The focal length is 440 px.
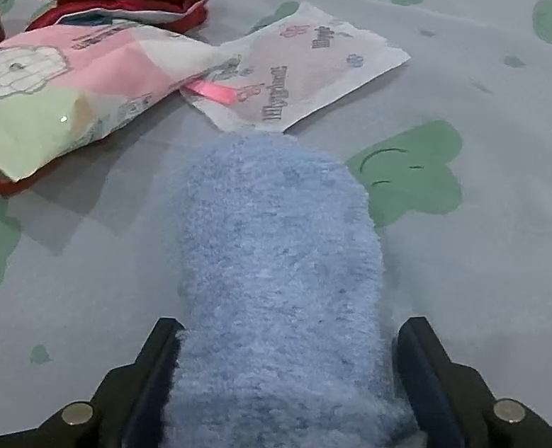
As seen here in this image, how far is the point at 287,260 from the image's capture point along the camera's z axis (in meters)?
0.111

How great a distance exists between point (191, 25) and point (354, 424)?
23.4 centimetres

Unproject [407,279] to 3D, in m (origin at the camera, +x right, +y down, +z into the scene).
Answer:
(0.043, 0.018, 0.137)

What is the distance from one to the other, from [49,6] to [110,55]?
8.97 inches

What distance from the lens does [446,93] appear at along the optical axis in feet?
0.651

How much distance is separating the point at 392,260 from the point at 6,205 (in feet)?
0.525

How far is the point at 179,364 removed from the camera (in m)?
0.096

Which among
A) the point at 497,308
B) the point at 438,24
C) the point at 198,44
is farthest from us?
the point at 438,24

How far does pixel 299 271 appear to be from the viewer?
0.110 metres

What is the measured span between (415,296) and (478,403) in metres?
0.059

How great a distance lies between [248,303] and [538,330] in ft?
0.314

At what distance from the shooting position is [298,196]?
12.4 centimetres

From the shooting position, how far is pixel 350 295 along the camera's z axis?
11.0cm

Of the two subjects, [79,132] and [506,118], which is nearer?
[79,132]

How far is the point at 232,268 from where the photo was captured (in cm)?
11.0

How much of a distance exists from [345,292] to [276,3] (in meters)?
0.226

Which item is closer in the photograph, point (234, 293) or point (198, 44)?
point (234, 293)

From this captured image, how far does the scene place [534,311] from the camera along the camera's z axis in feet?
0.413

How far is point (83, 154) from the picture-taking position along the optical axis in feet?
0.592

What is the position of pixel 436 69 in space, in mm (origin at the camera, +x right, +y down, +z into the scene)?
(86, -83, 212)

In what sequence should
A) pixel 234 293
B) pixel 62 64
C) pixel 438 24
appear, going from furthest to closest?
pixel 438 24, pixel 62 64, pixel 234 293

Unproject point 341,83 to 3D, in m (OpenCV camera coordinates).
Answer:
(0.030, -0.065, 0.191)

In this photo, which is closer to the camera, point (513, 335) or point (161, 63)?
point (513, 335)
